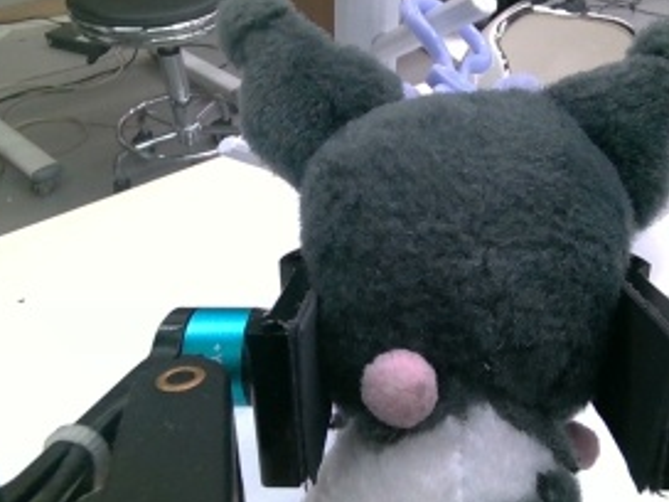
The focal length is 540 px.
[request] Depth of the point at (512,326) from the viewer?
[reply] 6.9 centimeters
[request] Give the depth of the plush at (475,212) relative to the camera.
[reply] 7.1 centimeters
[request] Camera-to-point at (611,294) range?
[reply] 7.4 centimeters
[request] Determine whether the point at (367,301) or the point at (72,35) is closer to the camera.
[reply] the point at (367,301)
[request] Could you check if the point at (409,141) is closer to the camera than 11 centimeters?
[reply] yes
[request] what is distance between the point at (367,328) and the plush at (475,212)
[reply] 2.2 centimeters
